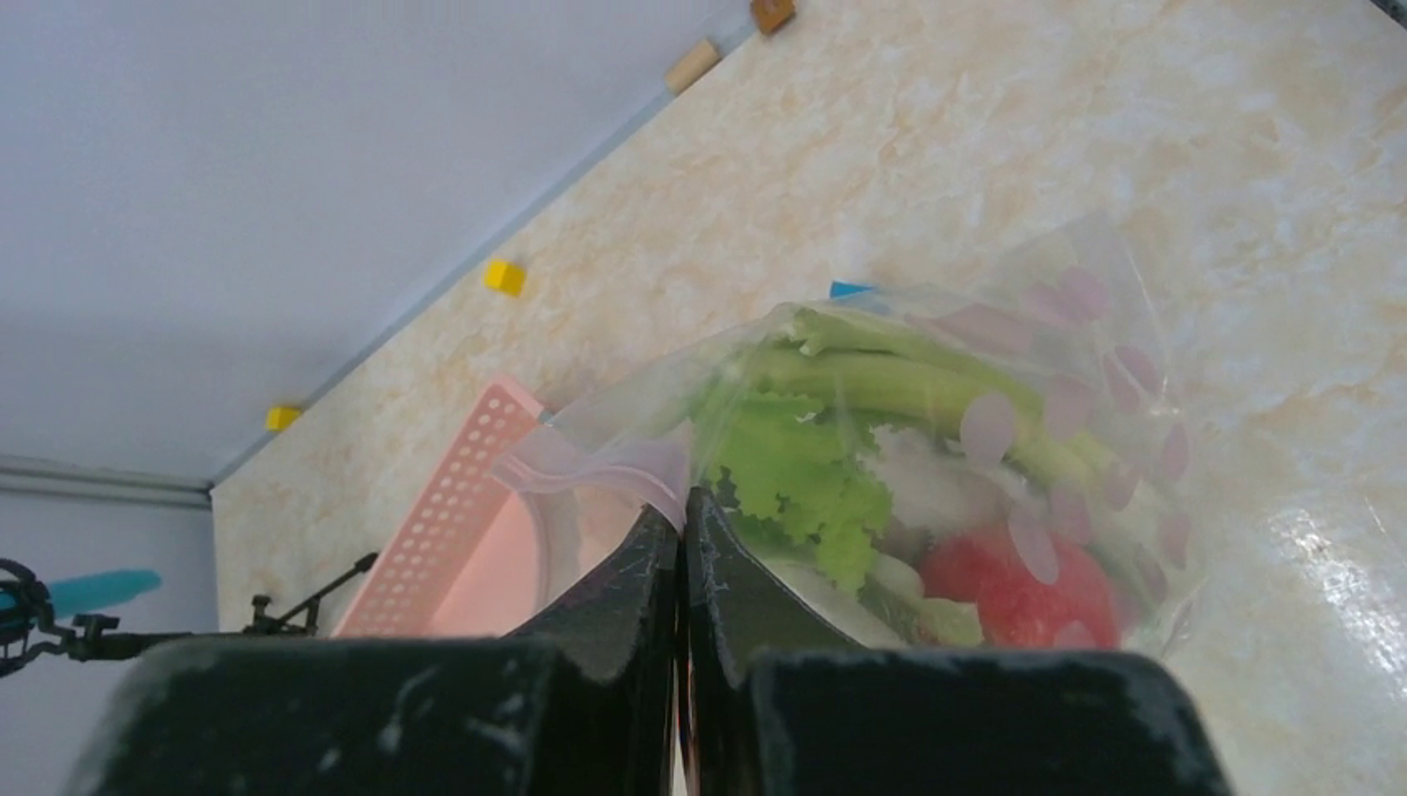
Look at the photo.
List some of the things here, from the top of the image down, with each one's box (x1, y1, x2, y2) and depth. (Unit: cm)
wooden cylinder: [665, 40, 722, 96], 61.5 cm
yellow cube: [484, 260, 526, 297], 65.3 cm
pink plastic basket: [332, 376, 548, 637], 62.1 cm
blue object: [0, 570, 161, 620], 61.3 cm

